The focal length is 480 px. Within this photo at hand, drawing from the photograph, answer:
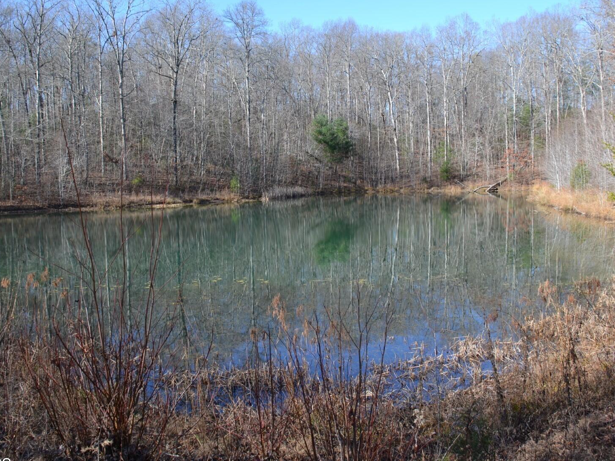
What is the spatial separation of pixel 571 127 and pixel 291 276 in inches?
1104

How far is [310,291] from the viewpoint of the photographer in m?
9.97

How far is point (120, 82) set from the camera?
104ft

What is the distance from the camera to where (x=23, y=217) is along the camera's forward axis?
80.0ft

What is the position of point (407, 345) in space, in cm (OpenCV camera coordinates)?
(147, 168, 702)

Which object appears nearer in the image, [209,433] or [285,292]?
[209,433]

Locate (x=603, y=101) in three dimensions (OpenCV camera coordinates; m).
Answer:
(18.88, -8.22, 30.28)

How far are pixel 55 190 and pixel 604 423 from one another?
1203 inches

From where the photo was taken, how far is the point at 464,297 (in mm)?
9497

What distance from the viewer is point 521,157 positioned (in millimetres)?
43159

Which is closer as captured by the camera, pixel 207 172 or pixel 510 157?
pixel 207 172

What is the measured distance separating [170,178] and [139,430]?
1209 inches

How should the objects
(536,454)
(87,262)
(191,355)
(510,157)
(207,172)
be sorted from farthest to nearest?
(510,157) > (207,172) > (87,262) > (191,355) > (536,454)

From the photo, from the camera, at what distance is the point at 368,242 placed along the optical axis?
54.3ft

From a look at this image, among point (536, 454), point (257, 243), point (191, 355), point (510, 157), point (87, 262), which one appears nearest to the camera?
point (536, 454)

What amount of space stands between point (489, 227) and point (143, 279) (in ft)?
46.8

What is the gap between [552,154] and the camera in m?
30.2

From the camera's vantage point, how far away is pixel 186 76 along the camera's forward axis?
41.1 meters

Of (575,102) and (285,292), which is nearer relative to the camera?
(285,292)

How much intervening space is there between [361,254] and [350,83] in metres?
38.5

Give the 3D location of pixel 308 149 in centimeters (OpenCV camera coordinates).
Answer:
(10, -718, 4214)

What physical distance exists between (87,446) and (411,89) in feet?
165

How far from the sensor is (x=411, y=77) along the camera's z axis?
159ft
